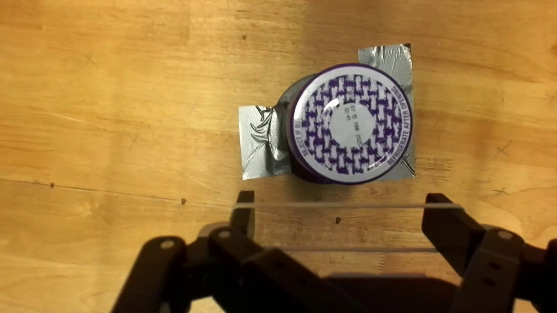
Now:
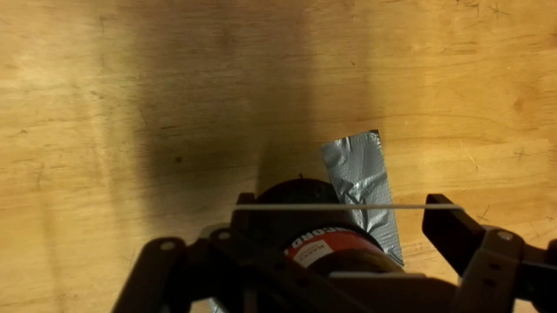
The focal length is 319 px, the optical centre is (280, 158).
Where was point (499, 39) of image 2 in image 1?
out of view
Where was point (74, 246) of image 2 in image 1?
[158, 86]
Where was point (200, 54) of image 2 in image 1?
out of view
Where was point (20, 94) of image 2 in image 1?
out of view
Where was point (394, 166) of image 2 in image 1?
[421, 81]
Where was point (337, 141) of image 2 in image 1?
[373, 48]
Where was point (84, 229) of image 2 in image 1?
[167, 75]
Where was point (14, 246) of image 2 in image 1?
[121, 76]
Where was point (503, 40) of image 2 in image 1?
out of view
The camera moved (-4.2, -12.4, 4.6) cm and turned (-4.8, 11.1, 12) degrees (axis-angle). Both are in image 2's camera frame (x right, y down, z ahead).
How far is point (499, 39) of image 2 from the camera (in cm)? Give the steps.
Match in image 1: out of view, so can't triangulate
Depth by eye ≈ 26.5 cm
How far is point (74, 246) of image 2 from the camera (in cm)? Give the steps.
Match in image 1: (158, 86)
Lens distortion: small
With the camera's turn undone = (158, 86) rotated by (4.8, -11.1, -12) degrees = (60, 86)
Shift in y = 86 - 246 = -160 px
Pixels from centre = 86 - 158 = -72 px
Depth = (focal length * move down - pixels from centre * move ahead) / shift = (319 * (-12.4) - (-72) * 4.6) / (-160) = (-3955.6 - (-331.2)) / (-160) = -3624.4 / (-160) = 22.7 cm
